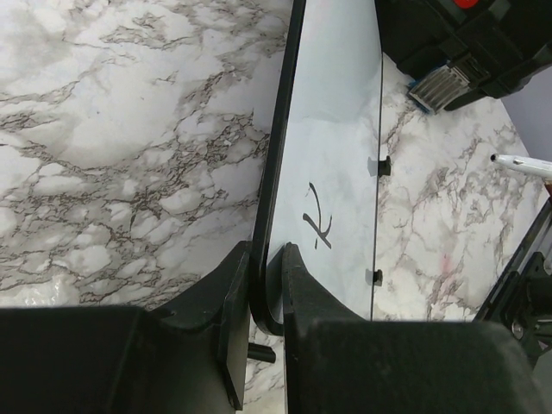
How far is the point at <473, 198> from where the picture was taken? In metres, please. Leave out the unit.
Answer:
0.584
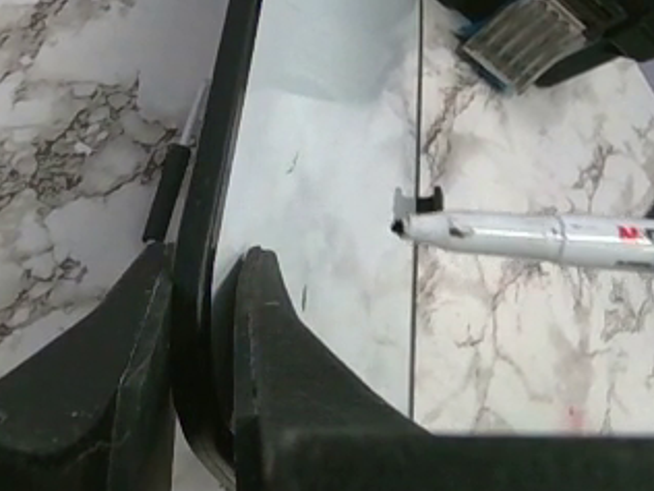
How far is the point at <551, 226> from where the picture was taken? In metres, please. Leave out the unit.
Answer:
0.157
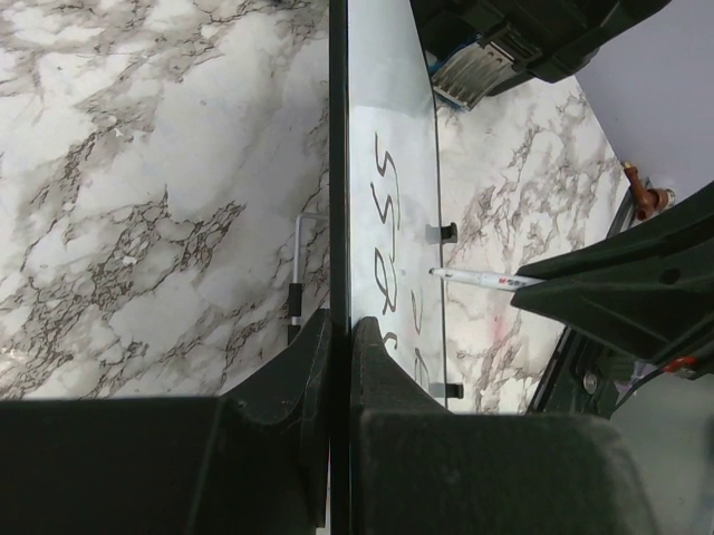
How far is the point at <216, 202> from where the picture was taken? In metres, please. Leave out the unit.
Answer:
0.322
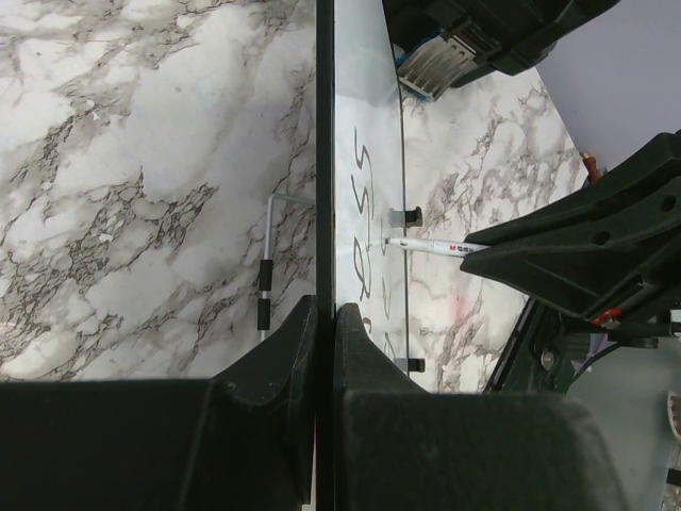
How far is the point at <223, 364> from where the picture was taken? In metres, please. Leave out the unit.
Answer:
0.325
